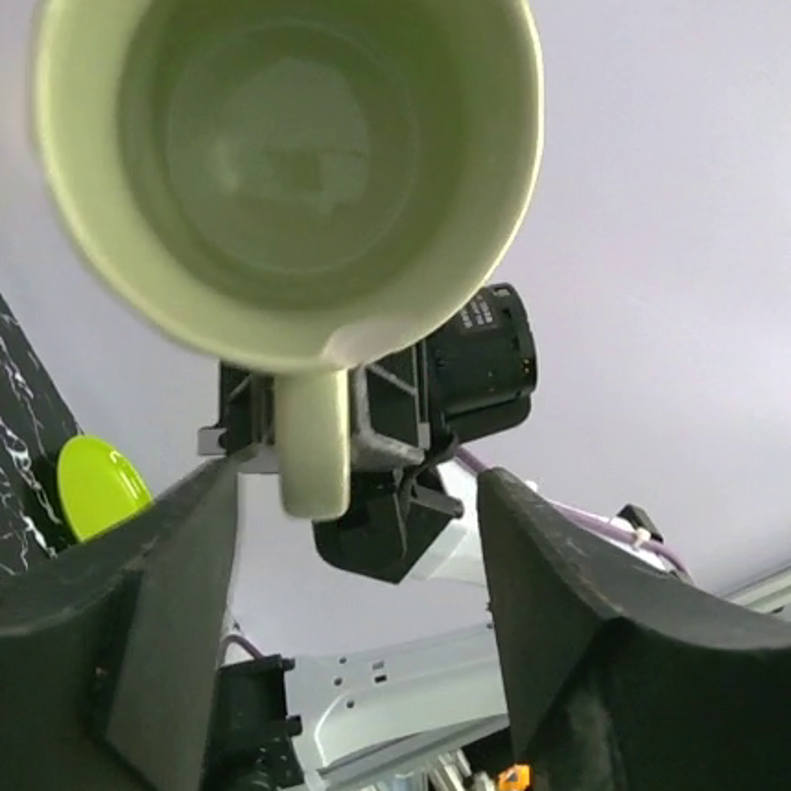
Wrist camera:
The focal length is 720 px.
Question: Along the gripper's forward direction, how far do the fingertips have left to the mug at <290, 152>? Roughly is fine. Reply in plain English.
Answer: Looks like 0.05 metres.

Question: In the direction the gripper is pointing, how far off is the handle at <312, 402>? Roughly is fine. Reply in plain English.
Answer: That'd be 0.01 metres.

Question: Sighting down the gripper, is the handle at <312, 402> within 0.031 metres of that line?
Answer: yep

Question: Identify whether the mug at <290, 152> is left or right of the gripper in the image. Reply in plain English.
Answer: Left, as far as I can tell.

